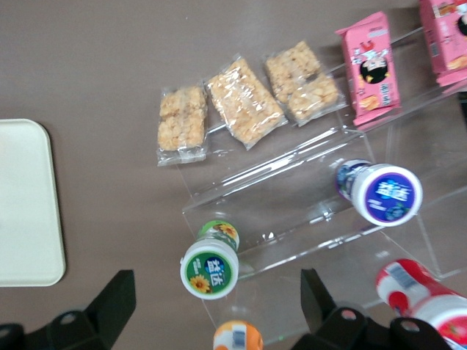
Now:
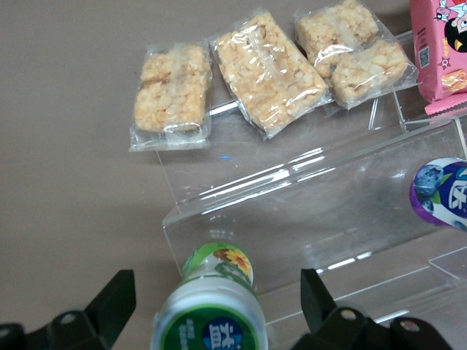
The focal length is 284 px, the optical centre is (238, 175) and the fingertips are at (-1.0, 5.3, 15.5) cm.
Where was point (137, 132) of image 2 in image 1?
[161, 153]
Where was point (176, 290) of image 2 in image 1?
[191, 245]
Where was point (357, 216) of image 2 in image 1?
[306, 198]
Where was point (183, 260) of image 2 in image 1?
[196, 232]
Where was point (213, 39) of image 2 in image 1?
[206, 80]
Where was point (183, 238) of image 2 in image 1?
[196, 219]
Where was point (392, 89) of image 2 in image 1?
[329, 110]
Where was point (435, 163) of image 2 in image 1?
[347, 164]
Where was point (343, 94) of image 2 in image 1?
[295, 116]
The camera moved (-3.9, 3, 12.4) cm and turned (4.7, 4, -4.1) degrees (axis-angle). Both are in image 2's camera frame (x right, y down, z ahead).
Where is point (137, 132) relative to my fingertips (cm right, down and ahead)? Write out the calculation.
Same point in image 1: (161, 153)
Lens distortion: small
Without the rotation = (161, 153) rotated by (-4.7, -4, 4.1) degrees = (141, 170)
Shift in y = 170 - 132 = 38 px
Pixels from centre = 170 - 175 = -5 px
Depth = (focal length · move down - pixels from centre · move ahead) / shift = (284 · 3 - (-5) · 12.4) / 38 = (852 - (-62)) / 38 = 914 / 38 = 24.1 cm
Right of the camera = (x - centre x) · depth / focal length = (137 - 238) · 24.1 / 284 = -8.6 cm
Down from the camera = (y - centre y) · depth / focal length = (132 - 175) · 24.1 / 284 = -3.6 cm
From the fingertips = (right, down, depth) - fingertips = (-8.6, -3.6, 24.1) - (-1.0, 5.3, 15.5) = (-7.6, -8.9, 8.6) cm
Would the fingertips close on that exact spot? no
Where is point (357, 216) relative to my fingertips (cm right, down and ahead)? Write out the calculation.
Same point in image 1: (306, 198)
Lens distortion: small
Without the rotation = (306, 198) rotated by (-4.7, -4, 4.1) degrees = (283, 225)
Shift in x = 283 - 357 = -74 px
Pixels from centre = 283 - 238 = 45 px
Depth = (focal length · move right - pixels from centre · move ahead) / shift = (284 · (-3.9) - 45 · 12.4) / (-74) = (-1107.6 - 558) / (-74) = -1665.6 / (-74) = 22.5 cm
Right of the camera = (x - centre x) · depth / focal length = (357 - 238) · 22.5 / 284 = 9.4 cm
Down from the camera = (y - centre y) · depth / focal length = (216 - 175) · 22.5 / 284 = 3.2 cm
From the fingertips = (right, down, depth) - fingertips = (9.4, 3.2, 22.5) - (-1.0, 5.3, 15.5) = (10.4, -2.1, 7.0) cm
Would the fingertips close on that exact spot? no
